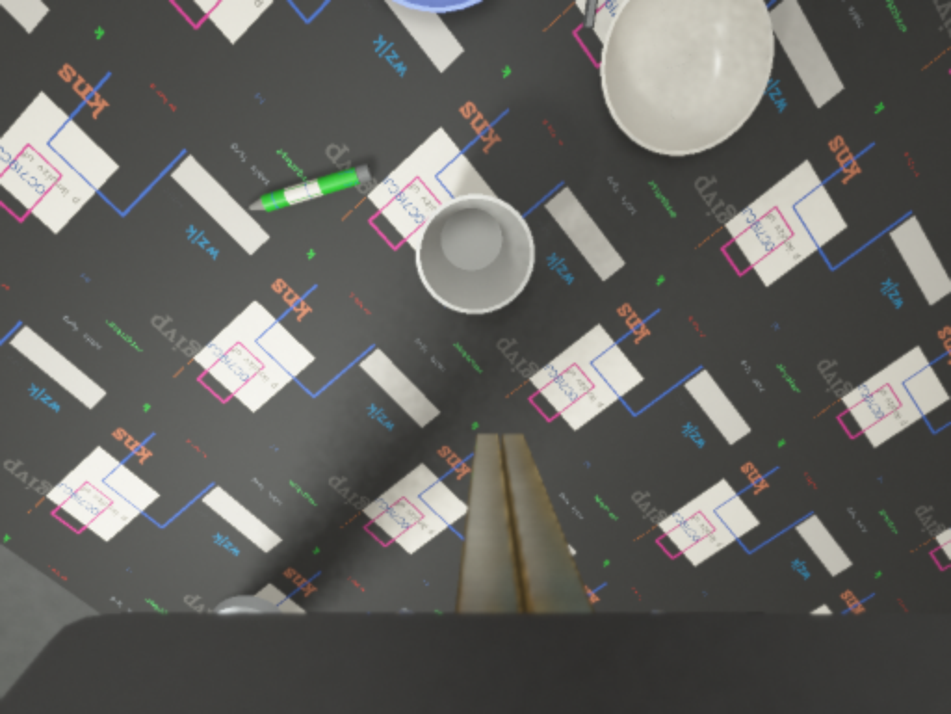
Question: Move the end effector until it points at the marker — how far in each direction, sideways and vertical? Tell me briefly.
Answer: About 0.138m left and 0.040m up.

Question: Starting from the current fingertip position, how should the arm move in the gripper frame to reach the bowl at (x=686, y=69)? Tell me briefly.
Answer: Travel 0.178m right, 0.134m up and 0.390m forward.

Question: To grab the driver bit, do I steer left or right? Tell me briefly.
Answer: right

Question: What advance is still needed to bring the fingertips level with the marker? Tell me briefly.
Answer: Around 0.371m forward.

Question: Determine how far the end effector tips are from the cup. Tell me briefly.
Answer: Distance is 0.382m.

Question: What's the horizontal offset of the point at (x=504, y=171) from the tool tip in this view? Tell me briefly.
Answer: For the point at (x=504, y=171): 0.027m right.

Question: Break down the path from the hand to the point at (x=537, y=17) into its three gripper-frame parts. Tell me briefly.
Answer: The point at (x=537, y=17) is 0.053m right, 0.172m up and 0.393m forward.

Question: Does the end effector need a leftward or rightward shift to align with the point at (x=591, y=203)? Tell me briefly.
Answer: Looks like right.

